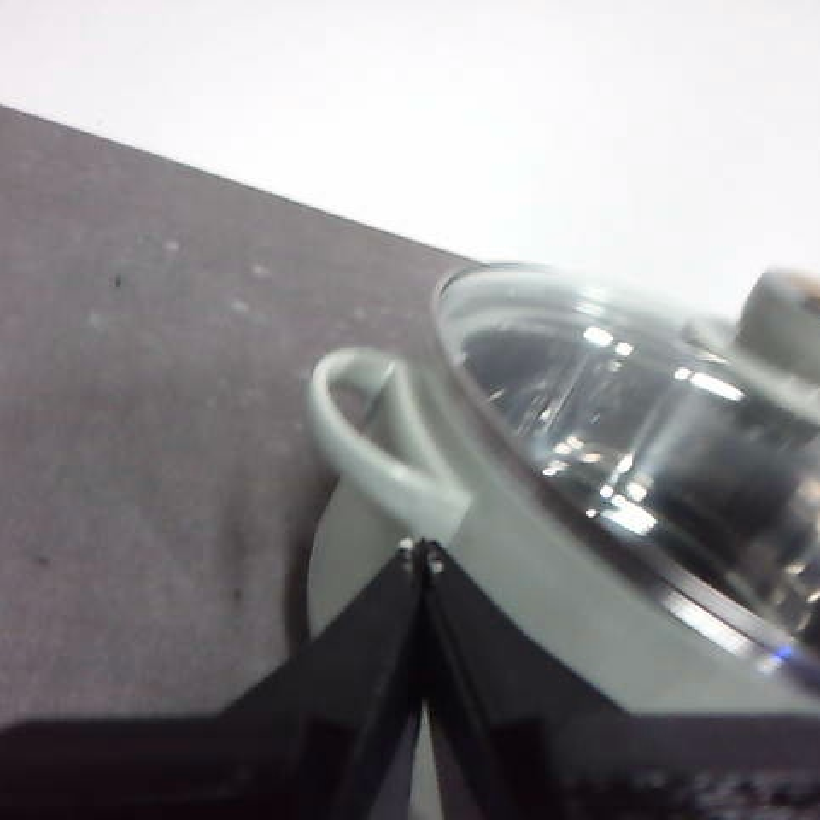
Counting only the direction the gripper points, the stubby knob is ahead of the jaw tips by 11.8 centimetres.
The gripper's vertical error to the stubby knob, expressed in its own frame, is 1.0 centimetres up.
To line up with the pot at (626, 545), the gripper must shift right.
